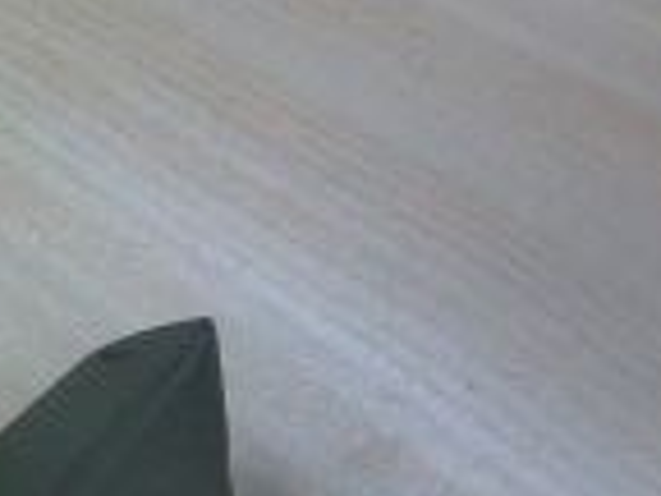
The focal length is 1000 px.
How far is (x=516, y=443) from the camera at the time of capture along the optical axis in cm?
10.4

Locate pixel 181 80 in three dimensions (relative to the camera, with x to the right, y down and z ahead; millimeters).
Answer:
(-19, -22, 140)

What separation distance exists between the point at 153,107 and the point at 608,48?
60 millimetres

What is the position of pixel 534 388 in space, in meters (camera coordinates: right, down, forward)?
(0.023, 0.015, 0.107)

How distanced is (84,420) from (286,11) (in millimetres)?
82

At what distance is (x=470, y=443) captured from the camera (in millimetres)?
105

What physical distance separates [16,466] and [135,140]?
0.07 m

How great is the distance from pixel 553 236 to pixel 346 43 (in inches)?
1.63

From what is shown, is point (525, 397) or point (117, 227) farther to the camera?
point (117, 227)

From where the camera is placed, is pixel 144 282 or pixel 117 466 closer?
pixel 117 466

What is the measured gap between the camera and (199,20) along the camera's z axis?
0.14 m

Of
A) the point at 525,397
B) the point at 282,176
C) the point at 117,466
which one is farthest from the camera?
the point at 282,176

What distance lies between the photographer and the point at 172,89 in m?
0.14

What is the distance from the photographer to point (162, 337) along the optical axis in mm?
90

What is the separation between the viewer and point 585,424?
104 millimetres

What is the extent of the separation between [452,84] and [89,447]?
76 millimetres

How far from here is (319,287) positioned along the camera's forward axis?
119 millimetres

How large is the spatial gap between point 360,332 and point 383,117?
1.23 inches

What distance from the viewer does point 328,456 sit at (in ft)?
0.35

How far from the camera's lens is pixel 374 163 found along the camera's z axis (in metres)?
0.13

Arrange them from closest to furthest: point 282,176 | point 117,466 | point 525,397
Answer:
point 117,466, point 525,397, point 282,176

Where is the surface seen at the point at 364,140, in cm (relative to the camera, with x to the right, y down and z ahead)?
(0.5, -1.4, 13.0)

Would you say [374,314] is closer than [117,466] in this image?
No
